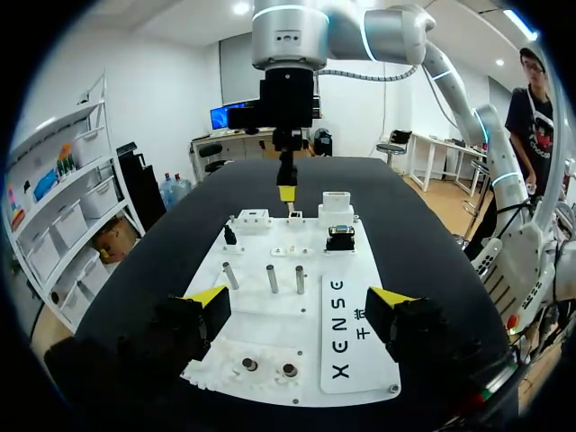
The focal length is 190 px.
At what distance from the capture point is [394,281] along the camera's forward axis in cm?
21.7

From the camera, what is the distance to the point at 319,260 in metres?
0.258

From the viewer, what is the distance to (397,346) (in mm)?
62

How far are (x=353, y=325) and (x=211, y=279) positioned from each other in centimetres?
18.8

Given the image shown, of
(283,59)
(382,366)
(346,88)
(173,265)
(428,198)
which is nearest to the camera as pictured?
(382,366)

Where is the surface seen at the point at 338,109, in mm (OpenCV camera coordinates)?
(644, -1699, 2508)

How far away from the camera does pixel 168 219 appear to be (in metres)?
0.400

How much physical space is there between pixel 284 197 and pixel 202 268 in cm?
16.2

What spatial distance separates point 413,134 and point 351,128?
3.208 ft

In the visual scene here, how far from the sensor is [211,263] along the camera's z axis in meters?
0.261

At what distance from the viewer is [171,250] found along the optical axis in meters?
0.295

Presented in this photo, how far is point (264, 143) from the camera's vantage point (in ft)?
5.662

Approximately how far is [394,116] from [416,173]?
3.261 feet

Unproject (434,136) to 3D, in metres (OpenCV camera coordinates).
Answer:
(1.980, -1.207, 2.006)

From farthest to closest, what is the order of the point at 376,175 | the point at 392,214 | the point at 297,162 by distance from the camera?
the point at 297,162, the point at 376,175, the point at 392,214

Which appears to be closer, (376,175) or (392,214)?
(392,214)

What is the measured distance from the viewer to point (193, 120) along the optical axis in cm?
218.9

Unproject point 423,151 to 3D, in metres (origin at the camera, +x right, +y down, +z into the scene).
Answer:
(2.006, -1.085, 2.378)

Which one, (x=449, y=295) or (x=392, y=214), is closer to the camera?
(x=449, y=295)

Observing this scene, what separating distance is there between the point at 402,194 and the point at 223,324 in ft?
1.610

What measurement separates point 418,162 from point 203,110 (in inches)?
138.43

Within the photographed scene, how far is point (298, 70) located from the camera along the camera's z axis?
0.171m

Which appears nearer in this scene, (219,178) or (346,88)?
(219,178)
